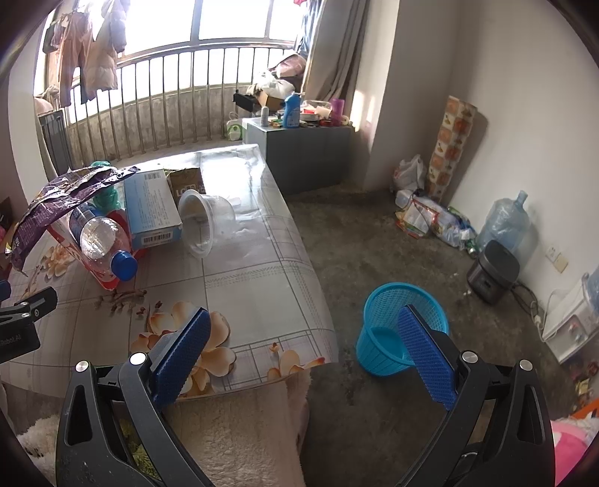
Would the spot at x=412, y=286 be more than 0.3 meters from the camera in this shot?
Yes
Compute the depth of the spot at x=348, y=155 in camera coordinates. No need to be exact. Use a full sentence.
The distance between the lens and the spot at x=348, y=155 is 1.5 meters.
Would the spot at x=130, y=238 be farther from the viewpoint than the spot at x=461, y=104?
No
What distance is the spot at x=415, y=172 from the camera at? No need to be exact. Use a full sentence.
The spot at x=415, y=172 lies at roughly 1.4 meters from the camera.
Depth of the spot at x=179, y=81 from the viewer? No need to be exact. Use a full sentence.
From the lens, the spot at x=179, y=81 is about 1.5 meters away.
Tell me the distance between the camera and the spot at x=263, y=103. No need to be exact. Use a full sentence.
The distance between the lens and the spot at x=263, y=103 is 1.5 meters.
